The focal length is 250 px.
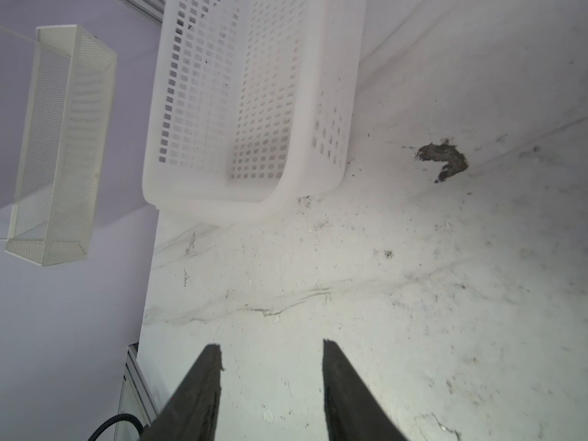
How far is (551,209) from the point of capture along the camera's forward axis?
14.9cm

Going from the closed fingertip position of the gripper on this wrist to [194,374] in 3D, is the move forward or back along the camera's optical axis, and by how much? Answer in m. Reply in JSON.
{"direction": "back", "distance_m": 0.021}

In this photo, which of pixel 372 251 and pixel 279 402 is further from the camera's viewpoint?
pixel 279 402

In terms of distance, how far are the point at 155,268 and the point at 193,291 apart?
182mm

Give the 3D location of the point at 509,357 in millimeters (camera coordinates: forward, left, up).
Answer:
(154, -119, -71)

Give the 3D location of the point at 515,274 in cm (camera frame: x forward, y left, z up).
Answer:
(15.5, -12.4, -2.8)

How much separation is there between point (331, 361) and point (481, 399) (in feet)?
0.442

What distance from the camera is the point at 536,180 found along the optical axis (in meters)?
0.153

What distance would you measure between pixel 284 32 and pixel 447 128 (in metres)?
0.229

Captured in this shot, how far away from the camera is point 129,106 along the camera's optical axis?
1.623 feet

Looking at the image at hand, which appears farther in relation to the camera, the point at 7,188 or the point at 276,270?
the point at 7,188

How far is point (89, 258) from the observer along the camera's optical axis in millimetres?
482

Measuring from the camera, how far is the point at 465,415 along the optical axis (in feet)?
0.537

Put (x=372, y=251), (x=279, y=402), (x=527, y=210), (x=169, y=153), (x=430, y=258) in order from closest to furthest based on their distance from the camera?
(x=527, y=210) < (x=430, y=258) < (x=372, y=251) < (x=279, y=402) < (x=169, y=153)

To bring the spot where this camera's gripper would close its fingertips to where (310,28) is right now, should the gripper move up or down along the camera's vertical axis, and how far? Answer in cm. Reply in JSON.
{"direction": "up", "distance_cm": 14.1}

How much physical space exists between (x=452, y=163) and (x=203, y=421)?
7.61 inches

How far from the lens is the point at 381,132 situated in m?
0.212

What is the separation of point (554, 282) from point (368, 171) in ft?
0.405

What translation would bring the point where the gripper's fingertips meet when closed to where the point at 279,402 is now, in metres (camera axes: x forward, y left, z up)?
(0.161, 0.004, -0.126)

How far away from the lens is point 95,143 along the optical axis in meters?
0.358

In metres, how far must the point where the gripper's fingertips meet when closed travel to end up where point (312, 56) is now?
0.132

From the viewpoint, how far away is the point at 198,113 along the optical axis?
12.74 inches

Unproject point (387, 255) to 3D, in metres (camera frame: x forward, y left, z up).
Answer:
(0.201, -0.071, -0.025)

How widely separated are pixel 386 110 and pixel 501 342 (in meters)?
0.165

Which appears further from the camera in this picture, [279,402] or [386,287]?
[279,402]

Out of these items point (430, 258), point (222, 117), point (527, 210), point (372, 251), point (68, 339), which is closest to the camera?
point (527, 210)

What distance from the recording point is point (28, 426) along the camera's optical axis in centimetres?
45.9
